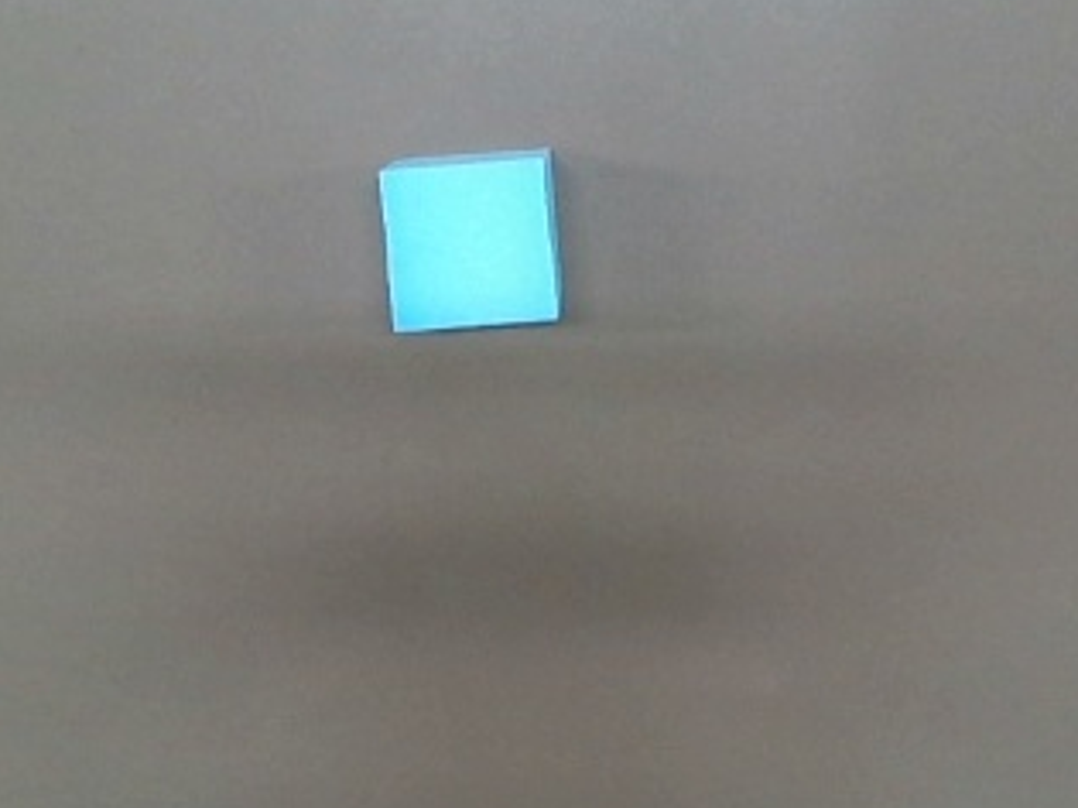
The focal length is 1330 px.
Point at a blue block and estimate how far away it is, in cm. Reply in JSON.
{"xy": [470, 234], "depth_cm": 48.3}
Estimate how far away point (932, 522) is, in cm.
56.6
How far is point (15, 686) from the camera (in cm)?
58.5
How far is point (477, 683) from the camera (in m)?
0.584
